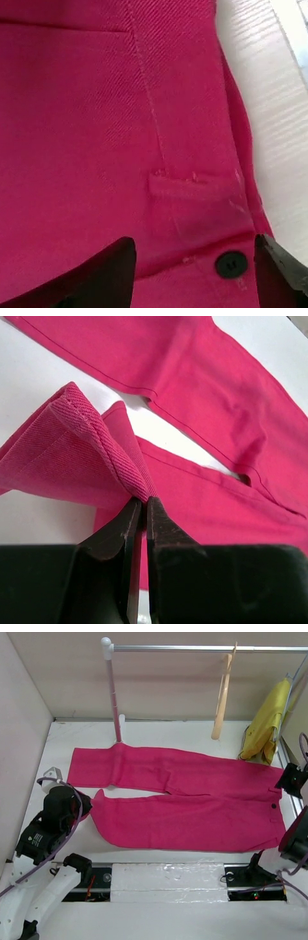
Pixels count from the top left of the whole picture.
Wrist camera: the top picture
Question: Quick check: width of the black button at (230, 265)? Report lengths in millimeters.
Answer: 23

